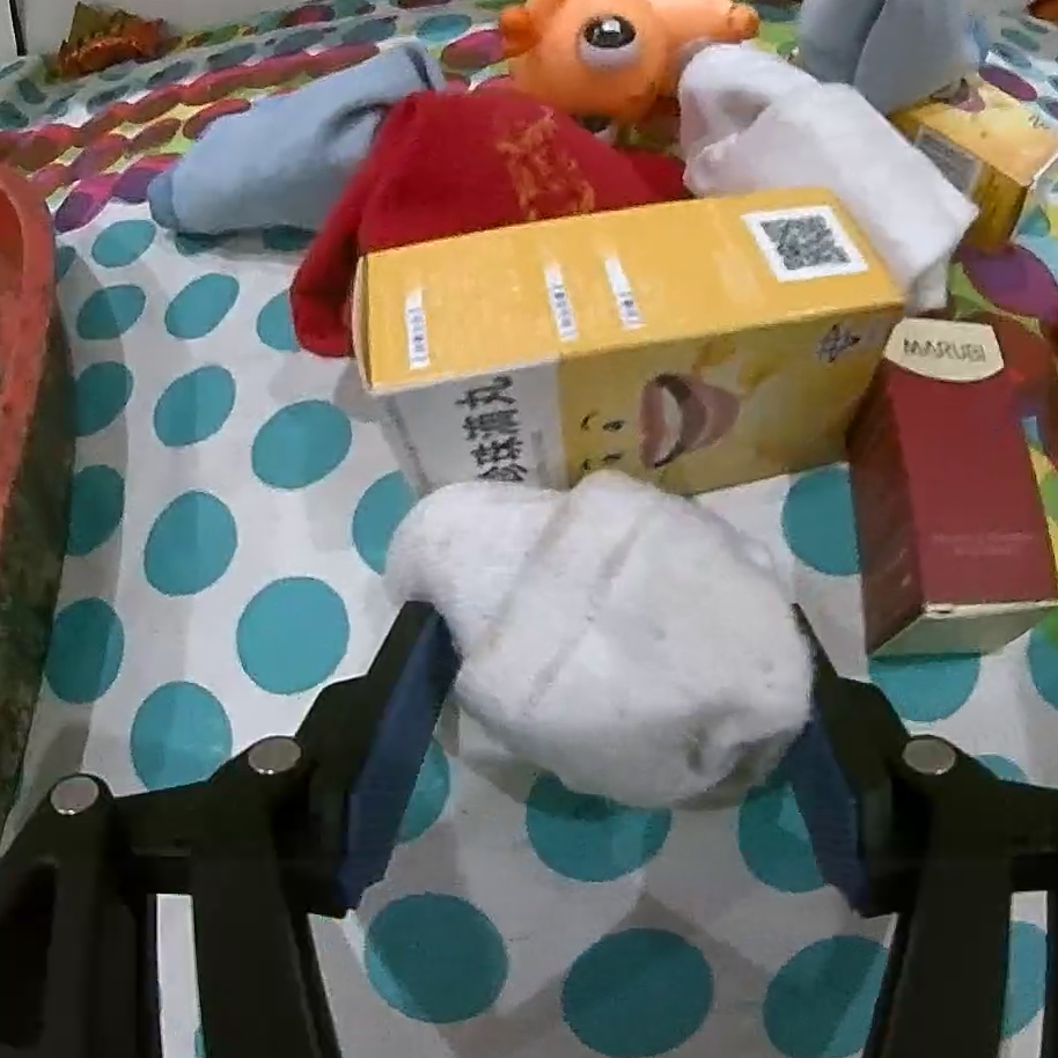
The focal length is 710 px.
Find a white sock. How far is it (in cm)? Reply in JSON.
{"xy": [632, 653], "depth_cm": 9.2}
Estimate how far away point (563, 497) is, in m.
0.110
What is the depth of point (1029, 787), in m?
0.068
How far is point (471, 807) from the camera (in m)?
0.109
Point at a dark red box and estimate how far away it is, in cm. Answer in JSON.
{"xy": [960, 570], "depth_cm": 10.2}
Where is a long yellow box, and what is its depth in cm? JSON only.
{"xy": [683, 345], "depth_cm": 10.3}
